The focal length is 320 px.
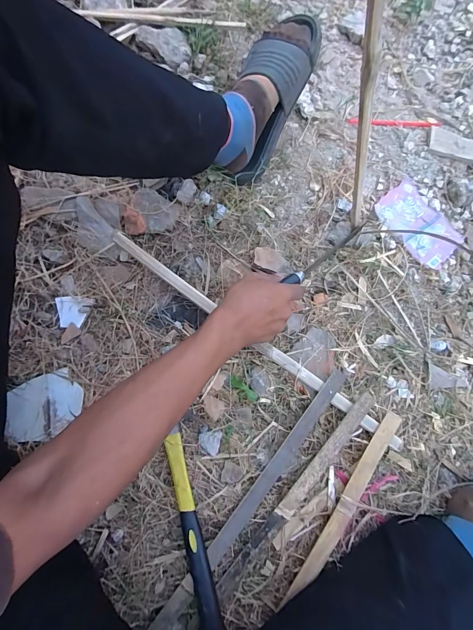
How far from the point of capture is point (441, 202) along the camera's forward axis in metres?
0.602

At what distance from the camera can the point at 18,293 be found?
1.604 feet

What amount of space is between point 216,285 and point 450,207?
0.463 meters

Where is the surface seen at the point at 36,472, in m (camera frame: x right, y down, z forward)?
(-0.150, 0.118, 0.241)

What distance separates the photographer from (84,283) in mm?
523

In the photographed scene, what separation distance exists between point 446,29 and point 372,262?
61.0cm

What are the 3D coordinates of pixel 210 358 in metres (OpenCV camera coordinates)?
(-0.027, 0.045, 0.333)

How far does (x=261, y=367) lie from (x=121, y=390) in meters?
0.224

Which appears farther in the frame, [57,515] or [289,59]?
[289,59]

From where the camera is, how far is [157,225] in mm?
526

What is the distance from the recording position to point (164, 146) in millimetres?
390

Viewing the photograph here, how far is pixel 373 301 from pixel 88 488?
46.5cm

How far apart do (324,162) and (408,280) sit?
267 millimetres

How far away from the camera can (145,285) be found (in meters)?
0.514

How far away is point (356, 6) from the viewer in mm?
720

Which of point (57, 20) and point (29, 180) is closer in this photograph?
point (57, 20)

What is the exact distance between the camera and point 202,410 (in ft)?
1.474

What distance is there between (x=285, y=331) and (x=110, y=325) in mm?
269

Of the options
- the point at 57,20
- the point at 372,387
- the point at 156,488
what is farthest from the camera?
the point at 372,387

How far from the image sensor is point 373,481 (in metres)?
0.436

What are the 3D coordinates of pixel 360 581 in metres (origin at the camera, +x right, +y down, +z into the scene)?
(0.135, 0.291, 0.350)

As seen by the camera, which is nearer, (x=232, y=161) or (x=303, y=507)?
(x=303, y=507)

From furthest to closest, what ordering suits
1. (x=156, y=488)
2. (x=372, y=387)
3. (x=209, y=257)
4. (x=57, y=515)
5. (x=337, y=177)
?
1. (x=337, y=177)
2. (x=209, y=257)
3. (x=372, y=387)
4. (x=156, y=488)
5. (x=57, y=515)
